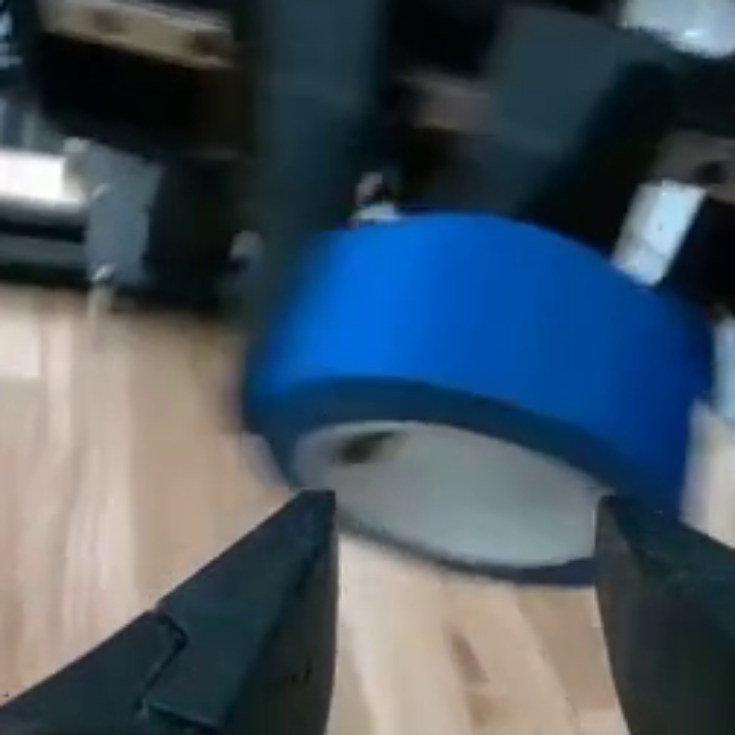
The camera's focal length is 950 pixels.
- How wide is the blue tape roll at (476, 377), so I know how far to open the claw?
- The true width of the blue tape roll at (476, 377) is 5.8 cm.
